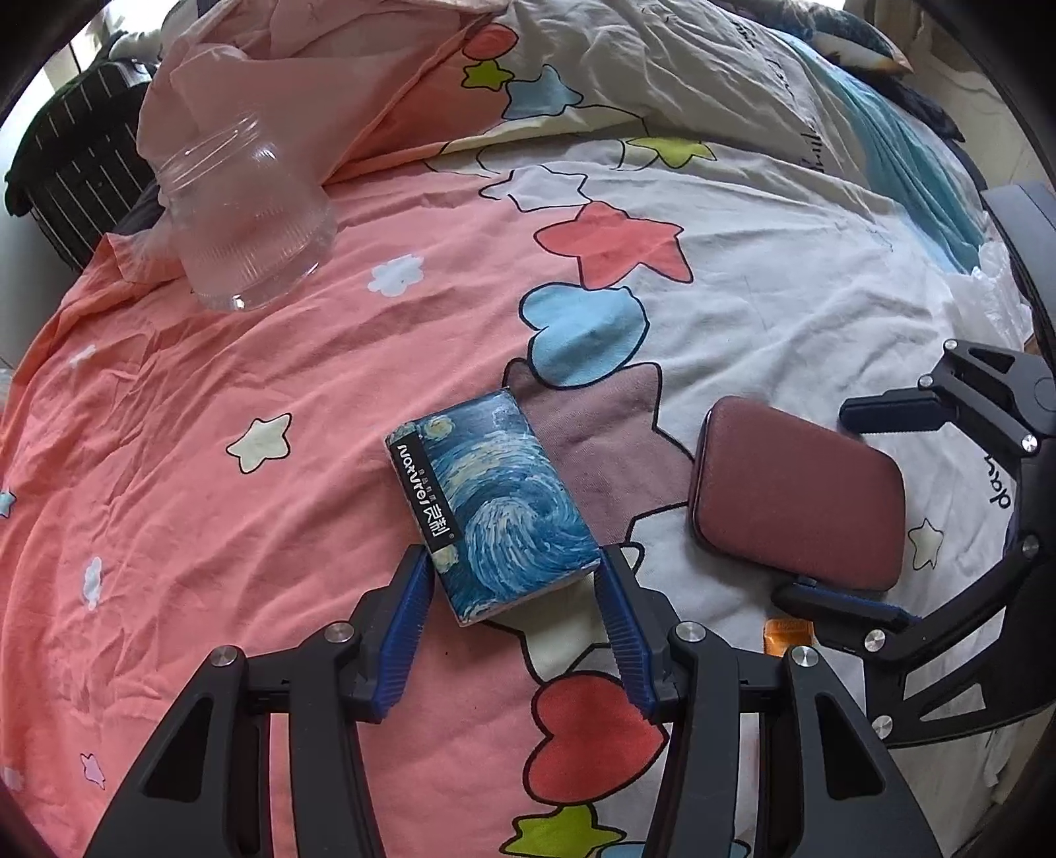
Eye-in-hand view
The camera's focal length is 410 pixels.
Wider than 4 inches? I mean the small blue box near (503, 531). No.
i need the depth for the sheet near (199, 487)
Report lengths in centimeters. Approximately 14.1 centimeters.
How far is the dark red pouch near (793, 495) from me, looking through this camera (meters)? Approximately 0.119 meters.
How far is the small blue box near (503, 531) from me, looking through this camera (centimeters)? Approximately 11.0 centimeters.
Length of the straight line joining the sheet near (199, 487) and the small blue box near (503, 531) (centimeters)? Approximately 14.0 centimeters.
